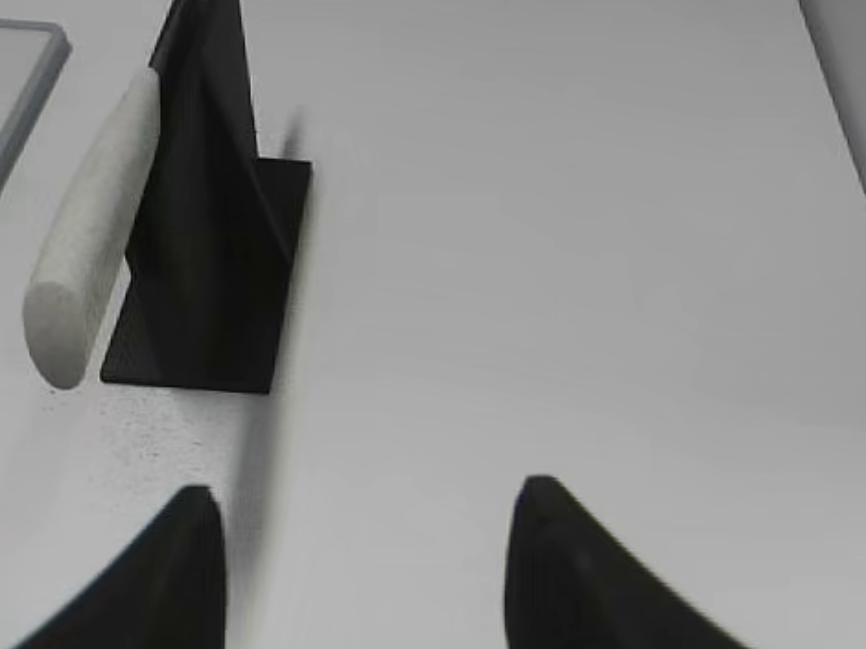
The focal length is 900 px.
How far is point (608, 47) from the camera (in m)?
0.567
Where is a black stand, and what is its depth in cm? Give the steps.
Location: (214, 238)
Endpoints: (187, 386), (243, 41)
Span in the image = √((243 − 187)² + (386 − 41)²) = 350 px
True span ≈ 16.6 cm
Distance = focal length × true span ÷ span in the image = 900 × 16.6 ÷ 350 = 42.7 cm
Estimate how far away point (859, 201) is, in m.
0.487
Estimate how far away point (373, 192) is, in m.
0.490
